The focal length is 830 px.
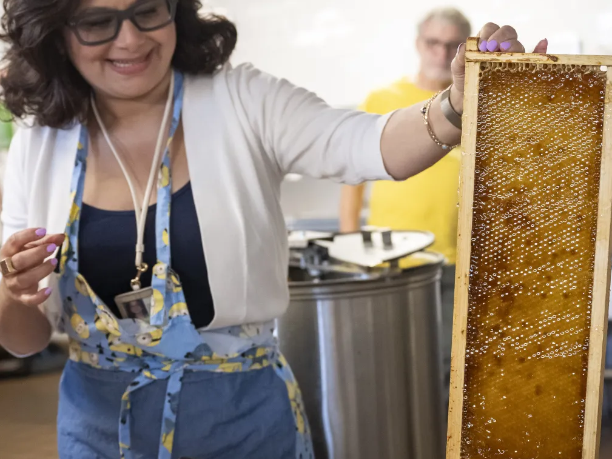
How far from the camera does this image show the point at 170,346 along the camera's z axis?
1405 mm

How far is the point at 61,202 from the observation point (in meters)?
1.46

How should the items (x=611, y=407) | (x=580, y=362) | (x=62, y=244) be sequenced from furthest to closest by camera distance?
(x=611, y=407), (x=62, y=244), (x=580, y=362)

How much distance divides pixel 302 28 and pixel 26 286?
4.07 m

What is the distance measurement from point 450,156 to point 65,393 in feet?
6.64

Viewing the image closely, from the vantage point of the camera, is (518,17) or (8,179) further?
(518,17)

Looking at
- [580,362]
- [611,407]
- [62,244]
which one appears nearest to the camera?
[580,362]

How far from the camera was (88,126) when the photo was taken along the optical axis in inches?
61.7

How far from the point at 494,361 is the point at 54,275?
80cm

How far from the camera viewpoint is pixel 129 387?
142 cm

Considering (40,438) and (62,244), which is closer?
(62,244)

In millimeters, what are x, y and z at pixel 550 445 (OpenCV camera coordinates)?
(302, 267, 1024)

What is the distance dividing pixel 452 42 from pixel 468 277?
2377 mm

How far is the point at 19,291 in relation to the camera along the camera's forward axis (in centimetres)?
130

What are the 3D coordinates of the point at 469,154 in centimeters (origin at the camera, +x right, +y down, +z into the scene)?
(20, -9, 100)

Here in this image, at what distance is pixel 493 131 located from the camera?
1.02 meters

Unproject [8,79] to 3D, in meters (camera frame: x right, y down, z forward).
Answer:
(-0.55, -0.28, 1.56)

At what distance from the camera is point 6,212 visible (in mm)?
1559

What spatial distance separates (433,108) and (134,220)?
0.55 metres

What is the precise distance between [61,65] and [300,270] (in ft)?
2.64

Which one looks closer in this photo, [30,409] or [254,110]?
[254,110]

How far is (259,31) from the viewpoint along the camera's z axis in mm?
5207

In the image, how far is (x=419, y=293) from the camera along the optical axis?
80.5 inches
